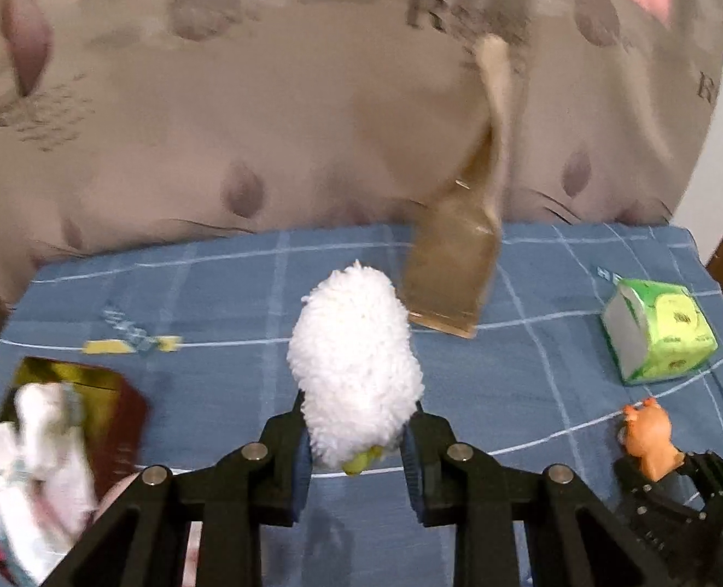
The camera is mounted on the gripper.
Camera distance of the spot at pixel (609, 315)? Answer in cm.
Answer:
28.8cm
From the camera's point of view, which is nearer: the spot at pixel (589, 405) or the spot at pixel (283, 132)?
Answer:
the spot at pixel (589, 405)
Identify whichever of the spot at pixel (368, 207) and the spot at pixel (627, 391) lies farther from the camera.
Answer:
the spot at pixel (368, 207)
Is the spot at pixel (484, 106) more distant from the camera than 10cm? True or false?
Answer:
true
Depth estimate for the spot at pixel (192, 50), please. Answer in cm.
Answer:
23.3cm
